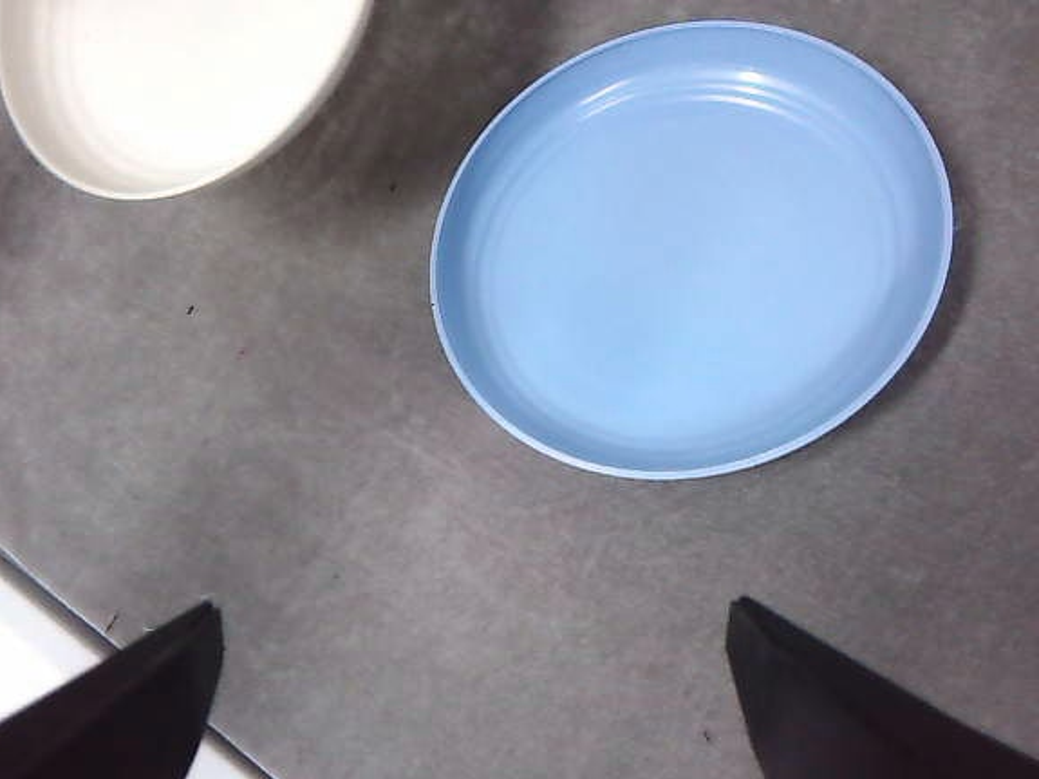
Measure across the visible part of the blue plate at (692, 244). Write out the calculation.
Actual span ≈ 19.9 cm
Opposite edges: (432, 251), (953, 251)
Apparent span = 953 − 432 = 521 px
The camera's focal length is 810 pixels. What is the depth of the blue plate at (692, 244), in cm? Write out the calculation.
Distance = focal length × actual span / apparent span = 810 × 19.9 / 521 = 30.9 cm
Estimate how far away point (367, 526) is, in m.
0.35
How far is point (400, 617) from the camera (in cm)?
33.6
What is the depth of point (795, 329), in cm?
31.7
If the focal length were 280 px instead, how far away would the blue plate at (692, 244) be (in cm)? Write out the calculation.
Distance = focal length × actual span / apparent span = 280 × 19.9 / 521 = 10.7 cm
